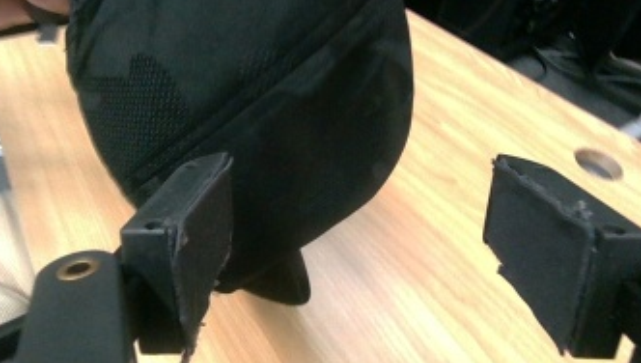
* **depth to point <118, 279> (mm):** 63
* **camera range to point <547, 45> (mm):** 1931
* **point <591, 335> distance from viewpoint (mm):** 74
* **viewer distance to point <539, 360> (mm):** 297
* **point <99, 195> range from camera (mm):** 359
